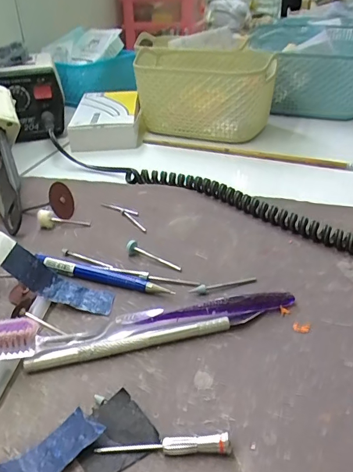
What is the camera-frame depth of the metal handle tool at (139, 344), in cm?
24.4
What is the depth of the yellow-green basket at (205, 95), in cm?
54.3
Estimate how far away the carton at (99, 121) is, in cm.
56.6
